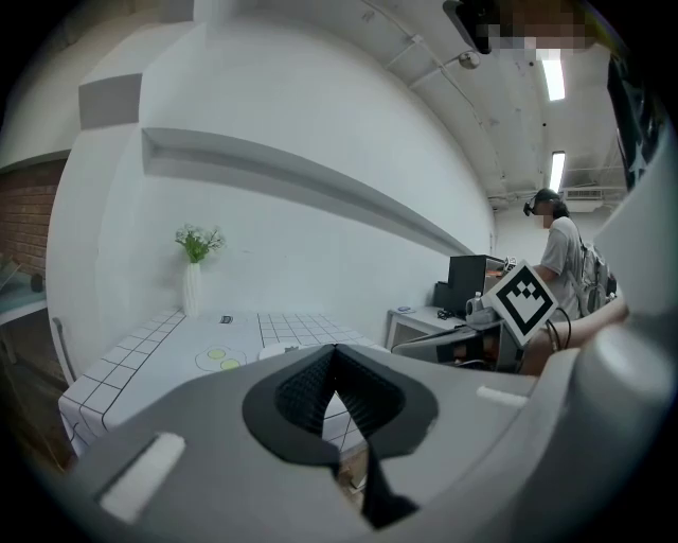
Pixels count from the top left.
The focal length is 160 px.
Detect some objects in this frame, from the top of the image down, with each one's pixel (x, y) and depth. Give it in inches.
green plant: [197, 242]; 17.8 in
white vase: [192, 278]; 18.7 in
white desk: [425, 320]; 38.7 in

